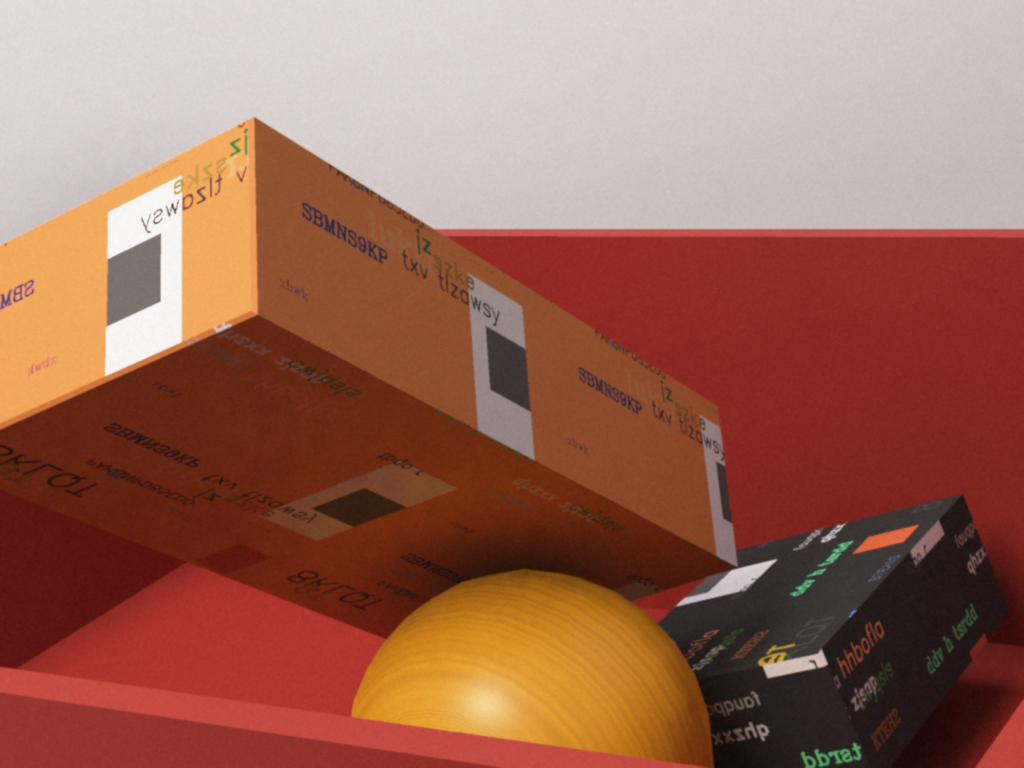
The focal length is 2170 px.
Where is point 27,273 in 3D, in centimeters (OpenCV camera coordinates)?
(-9.6, -2.2, 42.7)

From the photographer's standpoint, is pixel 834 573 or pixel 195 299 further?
pixel 834 573

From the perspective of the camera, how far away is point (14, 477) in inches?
17.18

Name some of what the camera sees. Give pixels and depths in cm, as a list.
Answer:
- box (839, 637): 49.6 cm

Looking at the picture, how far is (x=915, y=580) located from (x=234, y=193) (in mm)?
219

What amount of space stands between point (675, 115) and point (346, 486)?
0.749 m

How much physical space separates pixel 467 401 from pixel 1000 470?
209 mm

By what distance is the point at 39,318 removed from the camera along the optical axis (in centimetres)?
42.0

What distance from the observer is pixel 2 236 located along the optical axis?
121.9cm

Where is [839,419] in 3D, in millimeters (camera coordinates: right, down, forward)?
(91, 10, 605)

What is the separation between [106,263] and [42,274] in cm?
1.8

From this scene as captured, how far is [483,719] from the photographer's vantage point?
451mm

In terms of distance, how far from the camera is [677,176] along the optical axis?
1182 mm

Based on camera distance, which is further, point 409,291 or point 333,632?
point 333,632

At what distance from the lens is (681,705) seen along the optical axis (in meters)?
0.467

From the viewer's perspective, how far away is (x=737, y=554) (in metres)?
0.602

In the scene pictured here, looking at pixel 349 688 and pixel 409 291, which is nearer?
pixel 409 291

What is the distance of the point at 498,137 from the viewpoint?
1.182 metres
